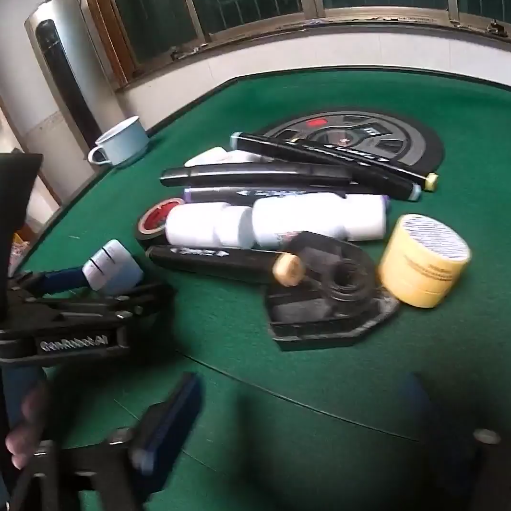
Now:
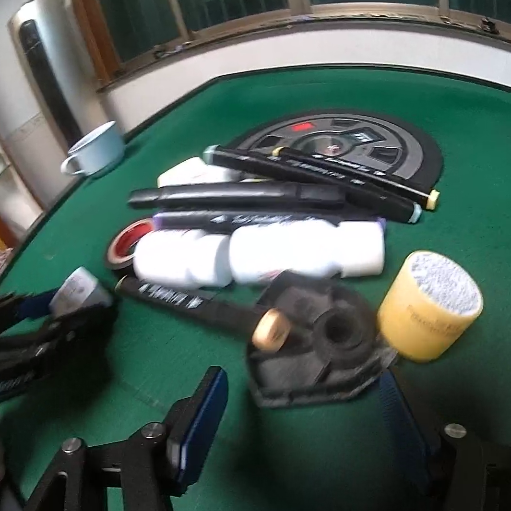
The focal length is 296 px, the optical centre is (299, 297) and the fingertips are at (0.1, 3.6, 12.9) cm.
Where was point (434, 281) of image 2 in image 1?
[425, 235]
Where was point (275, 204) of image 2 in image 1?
[291, 181]
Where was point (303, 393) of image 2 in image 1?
[311, 330]
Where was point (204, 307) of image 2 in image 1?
[230, 256]
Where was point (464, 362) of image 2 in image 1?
[458, 312]
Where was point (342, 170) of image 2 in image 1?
[350, 156]
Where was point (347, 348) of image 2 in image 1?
[350, 290]
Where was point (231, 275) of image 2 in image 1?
[253, 239]
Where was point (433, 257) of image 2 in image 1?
[425, 219]
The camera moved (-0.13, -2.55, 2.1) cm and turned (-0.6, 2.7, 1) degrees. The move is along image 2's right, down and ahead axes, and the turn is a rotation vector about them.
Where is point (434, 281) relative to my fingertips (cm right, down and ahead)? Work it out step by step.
Match in image 1: (425, 235)
Lens distortion: too large to triangulate
Estimated depth ≈ 11.4 cm
Right of the camera ≈ 5.6 cm
Down from the camera ≈ -0.7 cm
From the fingertips = (right, down, depth) - fingertips = (5.6, -0.7, 11.4) - (0.1, 3.6, 12.9) = (5.5, -4.3, -1.5) cm
Between the fingers? no
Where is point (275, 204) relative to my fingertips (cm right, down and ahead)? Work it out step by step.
Match in image 1: (291, 181)
Lens distortion: too large to triangulate
Estimated depth ≈ 16.3 cm
Right of the camera ≈ -1.4 cm
Down from the camera ≈ -5.3 cm
From the fingertips = (right, down, depth) - fingertips = (-1.4, -5.3, 16.3) - (0.1, 3.6, 12.9) = (-1.5, -8.9, 3.4) cm
Between the fingers? no
